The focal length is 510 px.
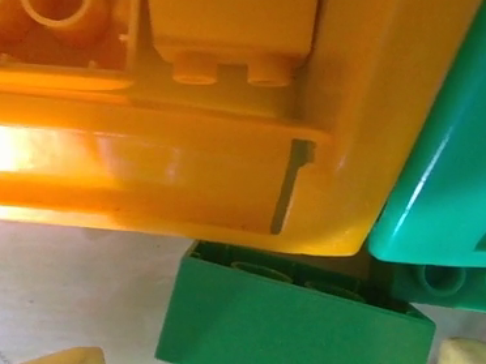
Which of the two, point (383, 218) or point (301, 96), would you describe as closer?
point (383, 218)

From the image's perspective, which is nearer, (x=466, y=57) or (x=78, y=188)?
(x=466, y=57)

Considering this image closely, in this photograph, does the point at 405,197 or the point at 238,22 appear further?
the point at 238,22

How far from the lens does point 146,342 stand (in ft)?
0.403

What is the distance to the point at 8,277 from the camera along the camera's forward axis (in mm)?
123

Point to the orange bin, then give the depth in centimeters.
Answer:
(103, 169), 8.0 centimeters

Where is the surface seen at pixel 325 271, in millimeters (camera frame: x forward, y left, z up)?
(98, -16, -17)

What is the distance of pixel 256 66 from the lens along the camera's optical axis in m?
0.104

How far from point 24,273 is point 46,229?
0.012m

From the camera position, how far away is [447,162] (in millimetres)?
68

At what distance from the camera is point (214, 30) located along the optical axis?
0.096 metres

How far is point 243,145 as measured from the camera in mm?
75

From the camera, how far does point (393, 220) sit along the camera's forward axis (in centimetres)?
7.9

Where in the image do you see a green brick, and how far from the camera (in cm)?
[291,332], 9.1 cm

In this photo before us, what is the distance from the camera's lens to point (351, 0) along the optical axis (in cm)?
7.1

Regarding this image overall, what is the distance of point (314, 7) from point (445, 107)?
4.1cm

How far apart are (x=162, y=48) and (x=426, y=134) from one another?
0.056 meters

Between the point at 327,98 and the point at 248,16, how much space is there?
2.8cm

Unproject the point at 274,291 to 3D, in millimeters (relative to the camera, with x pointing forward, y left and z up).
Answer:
(91, -6, -20)
